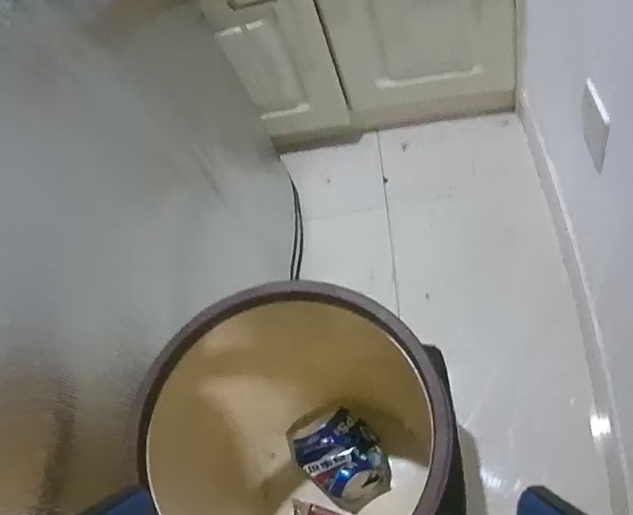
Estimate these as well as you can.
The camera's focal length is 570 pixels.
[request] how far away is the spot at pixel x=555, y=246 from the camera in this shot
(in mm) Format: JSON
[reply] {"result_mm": 964}
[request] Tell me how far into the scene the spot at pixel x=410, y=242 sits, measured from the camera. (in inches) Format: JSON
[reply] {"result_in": 41.2}
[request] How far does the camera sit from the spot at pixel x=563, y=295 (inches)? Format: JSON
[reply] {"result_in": 35.9}
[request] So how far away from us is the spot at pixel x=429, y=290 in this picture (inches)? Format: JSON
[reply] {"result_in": 38.8}
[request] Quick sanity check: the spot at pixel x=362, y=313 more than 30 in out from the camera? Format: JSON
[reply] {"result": false}
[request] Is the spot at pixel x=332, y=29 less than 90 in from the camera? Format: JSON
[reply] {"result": true}
